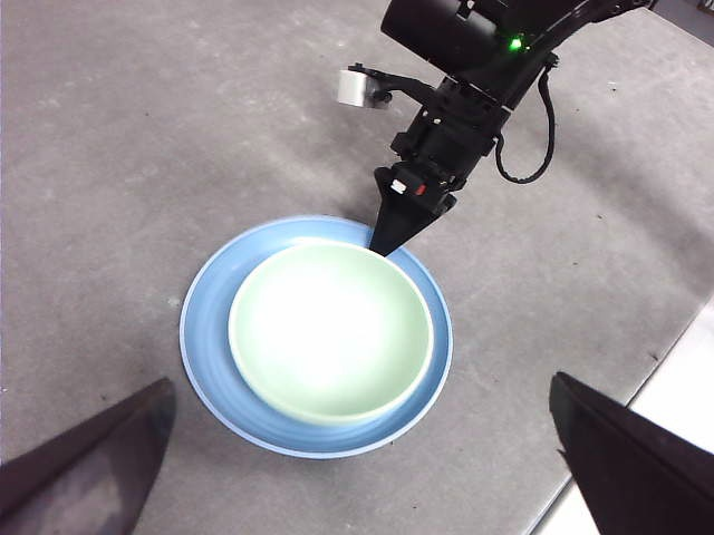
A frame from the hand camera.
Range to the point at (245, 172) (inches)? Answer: 19.3 inches
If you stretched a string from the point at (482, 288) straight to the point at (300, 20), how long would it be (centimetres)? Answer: 44.4 centimetres
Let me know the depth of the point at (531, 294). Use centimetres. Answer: 45.8 centimetres
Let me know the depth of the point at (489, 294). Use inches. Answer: 17.7 inches
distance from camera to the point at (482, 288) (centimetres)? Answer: 45.3 centimetres
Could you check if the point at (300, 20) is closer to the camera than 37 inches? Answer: yep
